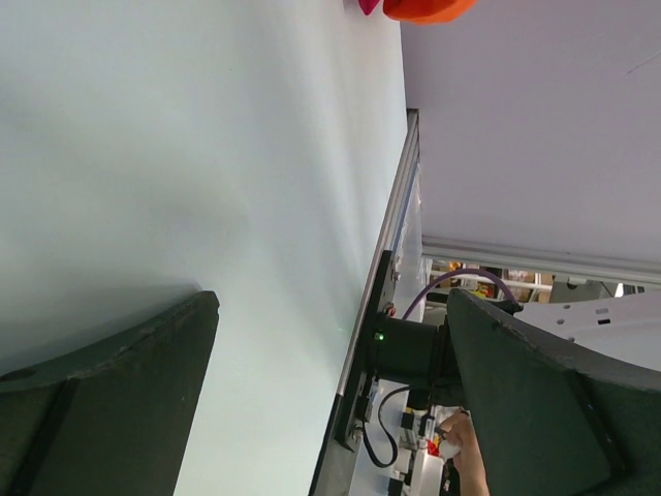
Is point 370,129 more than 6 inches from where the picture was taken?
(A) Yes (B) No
(A)
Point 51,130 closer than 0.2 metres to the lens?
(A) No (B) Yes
(B)
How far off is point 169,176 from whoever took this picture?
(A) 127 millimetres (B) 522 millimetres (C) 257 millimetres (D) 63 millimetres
(A)
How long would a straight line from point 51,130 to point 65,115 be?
5 millimetres
